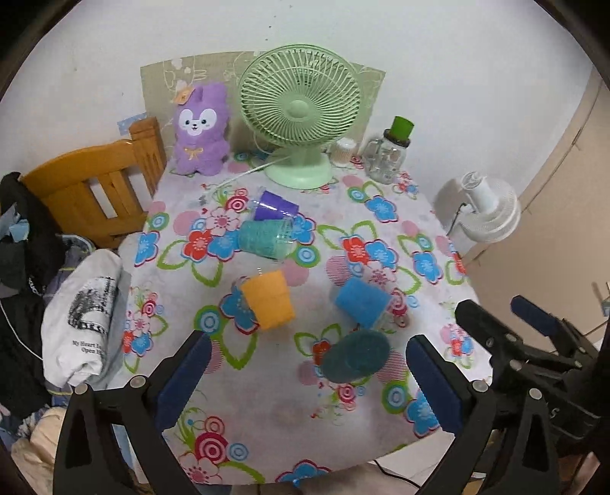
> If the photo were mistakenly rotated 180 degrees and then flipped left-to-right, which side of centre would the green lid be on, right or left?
Right.
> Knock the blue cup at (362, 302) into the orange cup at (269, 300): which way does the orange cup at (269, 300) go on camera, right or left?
Left.
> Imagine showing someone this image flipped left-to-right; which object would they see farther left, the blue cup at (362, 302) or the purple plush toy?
The blue cup.
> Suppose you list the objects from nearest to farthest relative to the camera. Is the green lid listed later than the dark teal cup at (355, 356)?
Yes.
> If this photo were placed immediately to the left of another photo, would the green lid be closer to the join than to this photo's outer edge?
Yes.
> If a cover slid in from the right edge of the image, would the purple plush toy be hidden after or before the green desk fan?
After.
